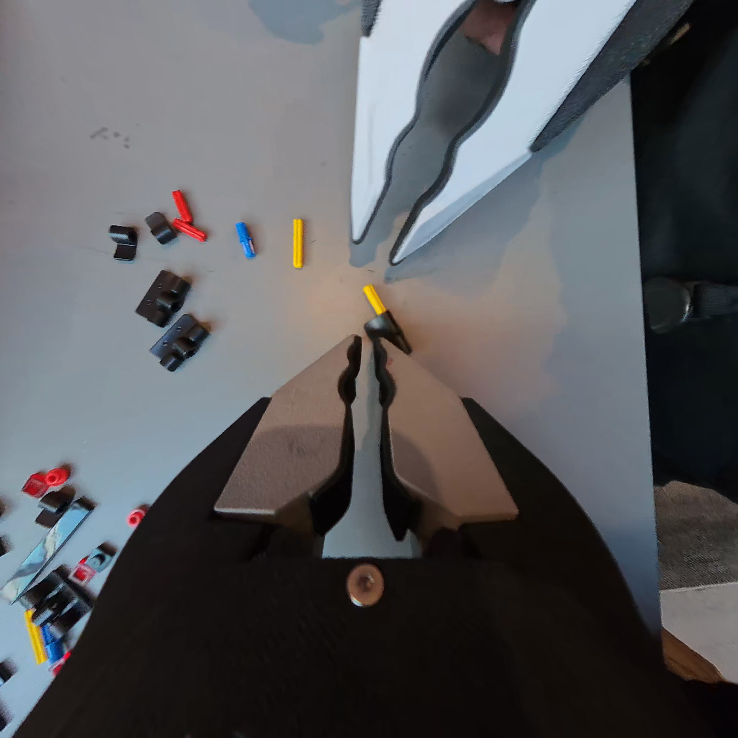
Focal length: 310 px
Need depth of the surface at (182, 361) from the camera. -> 14.3 cm.
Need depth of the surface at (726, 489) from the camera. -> Close to 16.8 cm.
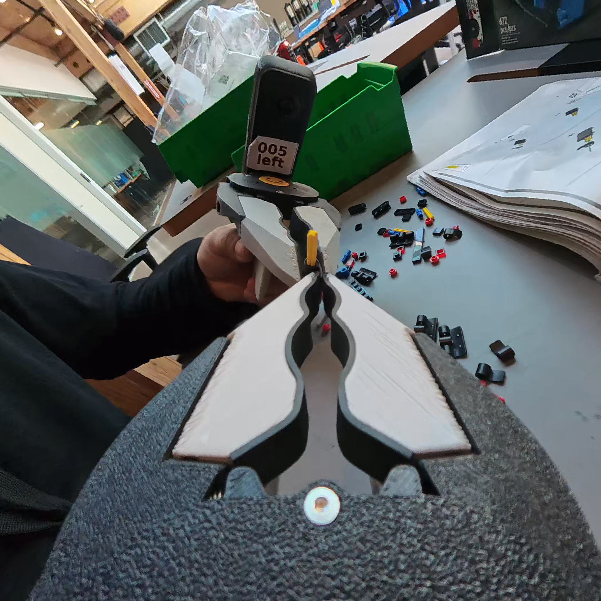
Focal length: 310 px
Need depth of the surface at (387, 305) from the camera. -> 26.7 cm.
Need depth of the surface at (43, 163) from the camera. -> Close to 418.3 cm.
